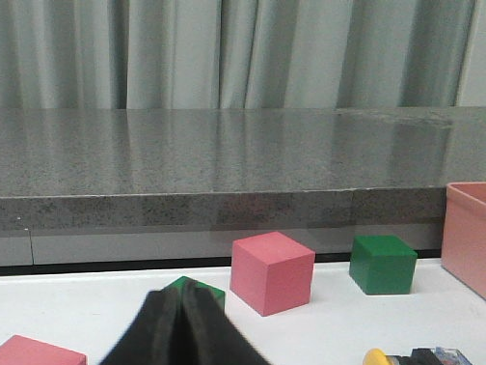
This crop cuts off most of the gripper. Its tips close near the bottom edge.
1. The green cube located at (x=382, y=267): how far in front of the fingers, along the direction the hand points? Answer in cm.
approx. 34.4 cm
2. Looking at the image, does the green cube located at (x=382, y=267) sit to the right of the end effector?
yes
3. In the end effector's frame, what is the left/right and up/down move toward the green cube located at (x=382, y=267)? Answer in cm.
21.7 cm to the right and 15.6 cm down
